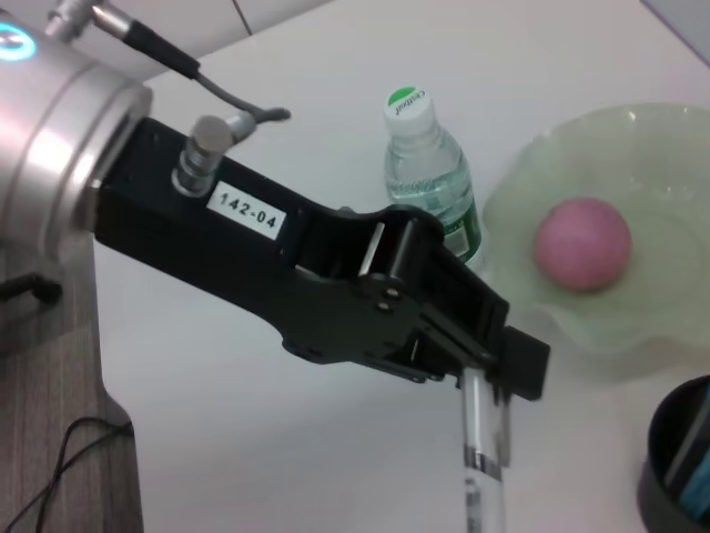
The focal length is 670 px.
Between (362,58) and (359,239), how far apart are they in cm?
53.0

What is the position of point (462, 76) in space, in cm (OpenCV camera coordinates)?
(9.9, -19.2, 67.3)

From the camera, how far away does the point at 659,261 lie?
0.502m

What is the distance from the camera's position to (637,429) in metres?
0.442

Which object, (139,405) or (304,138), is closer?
(139,405)

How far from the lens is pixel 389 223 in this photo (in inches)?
9.48

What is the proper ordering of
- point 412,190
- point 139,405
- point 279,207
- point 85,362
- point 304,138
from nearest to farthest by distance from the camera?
point 279,207
point 412,190
point 139,405
point 304,138
point 85,362

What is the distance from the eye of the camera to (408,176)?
1.474ft

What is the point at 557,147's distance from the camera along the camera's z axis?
52.6cm

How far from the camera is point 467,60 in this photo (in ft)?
2.244

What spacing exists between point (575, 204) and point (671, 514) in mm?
225

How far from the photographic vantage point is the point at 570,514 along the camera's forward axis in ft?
1.391

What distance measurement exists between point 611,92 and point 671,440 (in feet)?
1.140

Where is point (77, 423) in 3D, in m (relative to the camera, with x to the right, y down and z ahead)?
(-0.609, 0.332, 1.449)

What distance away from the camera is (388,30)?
2.438 ft

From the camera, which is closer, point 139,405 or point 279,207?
point 279,207

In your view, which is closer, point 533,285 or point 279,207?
point 279,207

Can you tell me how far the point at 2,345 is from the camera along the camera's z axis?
163.1 centimetres

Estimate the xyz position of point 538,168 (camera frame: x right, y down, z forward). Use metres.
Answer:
(0.137, -0.078, 0.523)

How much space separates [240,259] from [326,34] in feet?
1.930

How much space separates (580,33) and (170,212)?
55.6 cm

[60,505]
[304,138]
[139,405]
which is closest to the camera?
[139,405]

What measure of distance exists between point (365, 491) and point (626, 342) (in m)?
0.203
